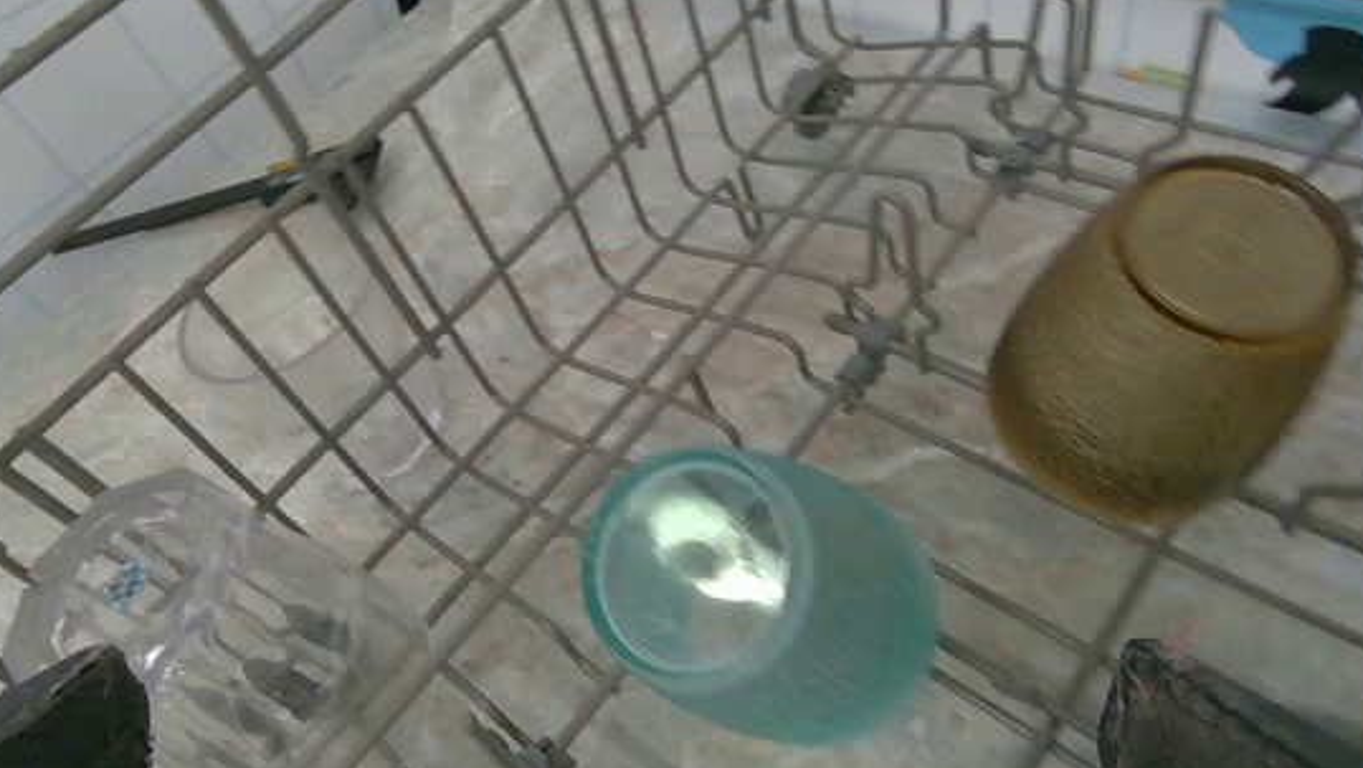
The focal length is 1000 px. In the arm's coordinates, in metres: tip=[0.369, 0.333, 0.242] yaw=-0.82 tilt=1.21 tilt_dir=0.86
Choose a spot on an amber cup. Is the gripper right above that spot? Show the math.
Amber cup: pixel (1174, 335)
Spot straight below the gripper: below the picture
Error right in the picture ≈ 0.096 m
Error up in the picture ≈ 0.103 m
Picture right, in the arm's axes = (cos(yaw), sin(yaw)) = (cos(-0.82), sin(-0.82)) = (0.682, -0.731)
Picture up, in the arm's axes = (-sin(yaw), cos(yaw)) = (0.731, 0.682)
Move = error right · picture right + error up · picture up = 0.096 · (0.682, -0.731) + 0.103 · (0.731, 0.682) = (0.141, 0.000) m
New position = tip + move = (0.369, 0.333) + (0.141, 0.000) = (0.510, 0.333) m
Length of the move = √(0.141² + 0.000²) = 0.141 m
Lined up (within 0.02 m)? 0.141 ≥ 0.02, so no
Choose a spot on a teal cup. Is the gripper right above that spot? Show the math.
Teal cup: pixel (768, 589)
Spot straight below the gripper: below the picture
Error right in the picture ≈ 0.003 m
Error up in the picture ≈ 0.064 m
Picture right, in the arm's axes = (cos(yaw), sin(yaw)) = (cos(-0.82), sin(-0.82)) = (0.682, -0.731)
Picture up, in the arm's axes = (-sin(yaw), cos(yaw)) = (0.731, 0.682)
Move = error right · picture right + error up · picture up = 0.003 · (0.682, -0.731) + 0.064 · (0.731, 0.682) = (0.049, 0.041) m
New position = tip + move = (0.369, 0.333) + (0.049, 0.041) = (0.418, 0.374) m
Length of the move = √(0.049² + 0.041²) = 0.064 m
Lined up (within 0.02 m)? 0.064 ≥ 0.02, so no
